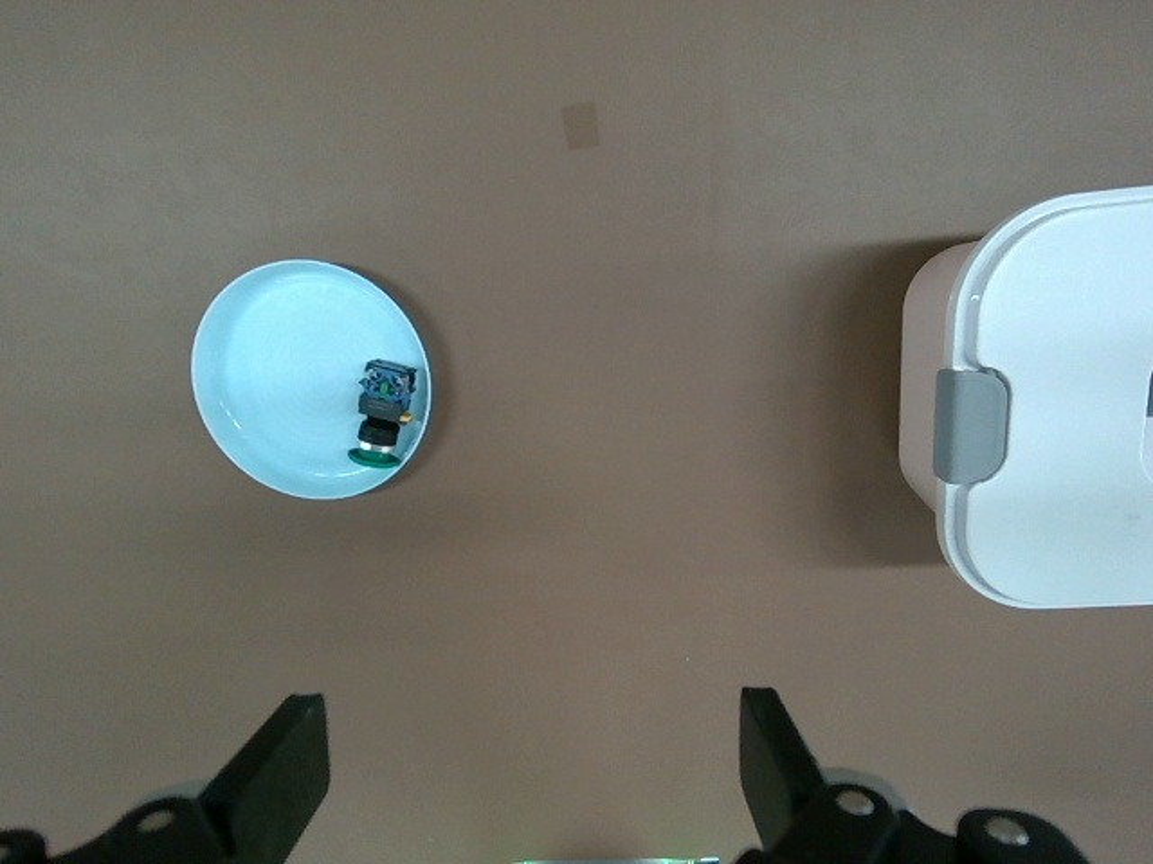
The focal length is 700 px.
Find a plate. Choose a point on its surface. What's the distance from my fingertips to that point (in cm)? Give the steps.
Where the fingertips would meet: pixel (538, 703), depth ≈ 16.4 cm
Plate: pixel (271, 359), depth ≈ 54.9 cm
Forward = object depth − fingertip depth = 54.9 − 16.4 = 38.5 cm
Right of the fingertips ≈ -23.5 cm
Down from the fingertips ≈ -12.6 cm
Distance = √(forward² + right² + down²) = √(38.5² + (-23.5)² + (-12.6)²) = 46.8 cm
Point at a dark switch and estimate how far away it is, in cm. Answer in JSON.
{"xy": [384, 409], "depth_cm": 51.9}
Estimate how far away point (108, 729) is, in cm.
64.0
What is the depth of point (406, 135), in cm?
50.3
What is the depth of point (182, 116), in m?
0.507
